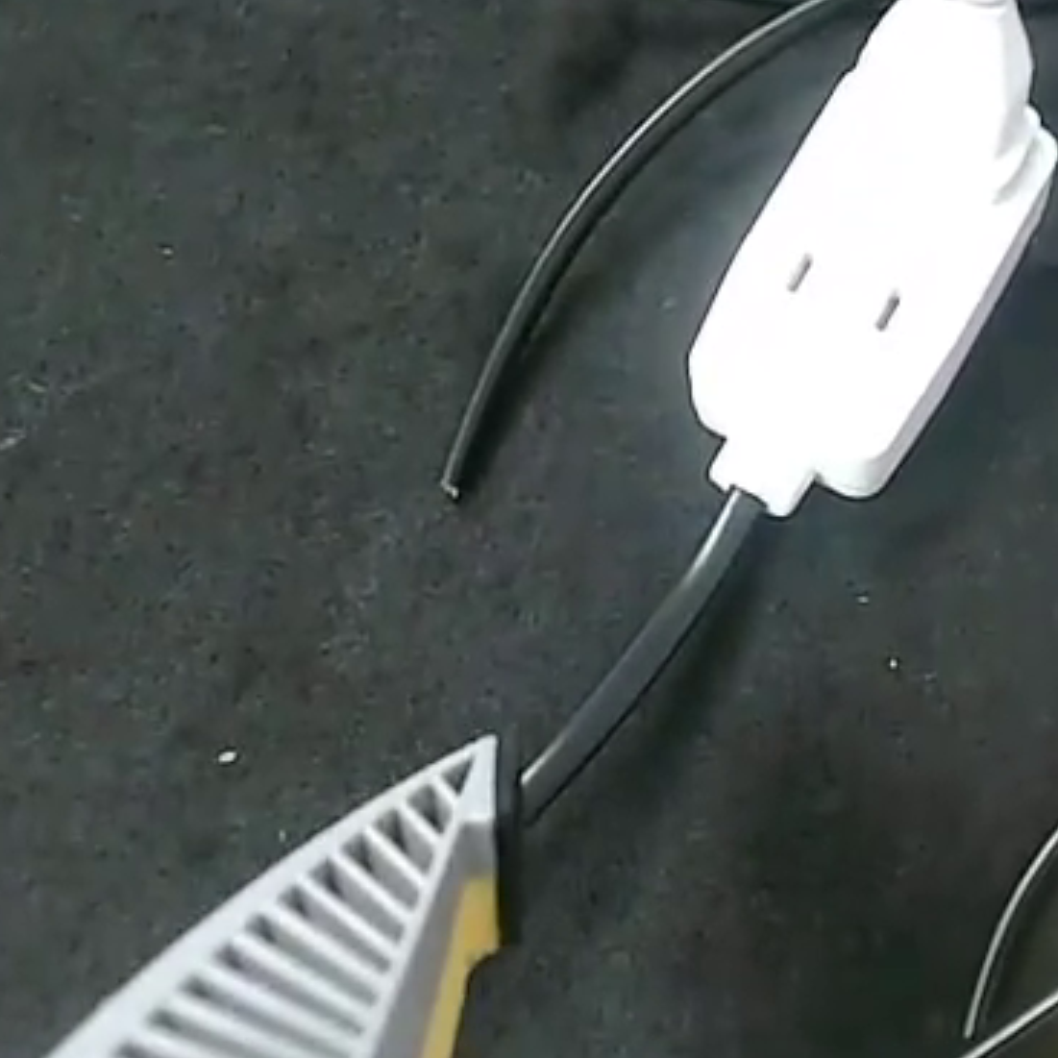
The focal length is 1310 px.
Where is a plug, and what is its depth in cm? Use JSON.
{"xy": [869, 275], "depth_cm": 16.1}
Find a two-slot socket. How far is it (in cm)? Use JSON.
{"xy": [797, 278], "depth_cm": 16.3}
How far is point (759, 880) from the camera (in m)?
0.165
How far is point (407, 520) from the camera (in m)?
0.187
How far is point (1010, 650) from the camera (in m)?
0.167
